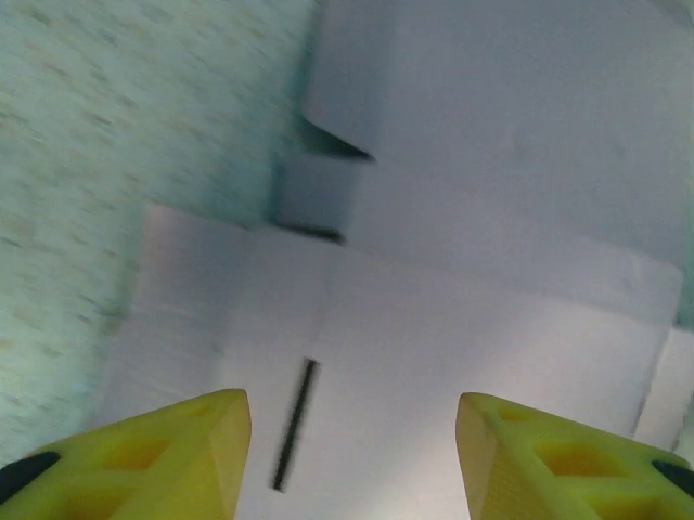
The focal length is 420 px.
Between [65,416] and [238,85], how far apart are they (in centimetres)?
12.3

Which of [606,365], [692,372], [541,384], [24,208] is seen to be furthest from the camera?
[692,372]

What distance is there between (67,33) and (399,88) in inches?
4.55

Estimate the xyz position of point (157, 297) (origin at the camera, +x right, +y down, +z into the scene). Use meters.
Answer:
(-0.064, 0.013, 0.142)

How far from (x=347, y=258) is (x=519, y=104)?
113 millimetres

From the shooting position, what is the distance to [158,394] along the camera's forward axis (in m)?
0.144

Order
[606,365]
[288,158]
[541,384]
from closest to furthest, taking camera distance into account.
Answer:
[288,158], [541,384], [606,365]

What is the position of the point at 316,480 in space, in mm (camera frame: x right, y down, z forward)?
(-13, 90, 170)

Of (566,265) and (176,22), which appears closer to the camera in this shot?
(176,22)

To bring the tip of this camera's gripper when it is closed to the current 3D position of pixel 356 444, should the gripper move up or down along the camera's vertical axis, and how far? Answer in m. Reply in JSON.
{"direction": "down", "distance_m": 0.044}

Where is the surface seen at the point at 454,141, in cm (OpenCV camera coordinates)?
(4.8, -5.2, 18.6)

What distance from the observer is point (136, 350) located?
5.51 inches

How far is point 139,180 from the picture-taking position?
137 millimetres

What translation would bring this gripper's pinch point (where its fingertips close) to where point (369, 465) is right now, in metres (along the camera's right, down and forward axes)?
(0.008, 0.054, 0.087)

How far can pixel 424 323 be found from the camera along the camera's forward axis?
0.187 m

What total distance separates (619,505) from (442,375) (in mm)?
137

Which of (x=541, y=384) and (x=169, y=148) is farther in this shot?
(x=541, y=384)

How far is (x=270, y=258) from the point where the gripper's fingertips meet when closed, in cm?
7.8

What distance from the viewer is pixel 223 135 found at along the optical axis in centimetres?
14.7

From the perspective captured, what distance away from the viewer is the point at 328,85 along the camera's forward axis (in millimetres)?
161

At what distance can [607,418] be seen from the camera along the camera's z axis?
0.804 feet

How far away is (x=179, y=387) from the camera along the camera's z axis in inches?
5.76

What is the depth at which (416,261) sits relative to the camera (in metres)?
0.183

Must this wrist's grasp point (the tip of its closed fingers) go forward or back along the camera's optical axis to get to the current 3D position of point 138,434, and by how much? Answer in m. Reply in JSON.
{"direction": "back", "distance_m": 0.022}

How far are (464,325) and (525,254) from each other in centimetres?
4.9

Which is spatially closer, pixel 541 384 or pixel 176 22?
pixel 176 22

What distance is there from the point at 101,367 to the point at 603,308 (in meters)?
0.247
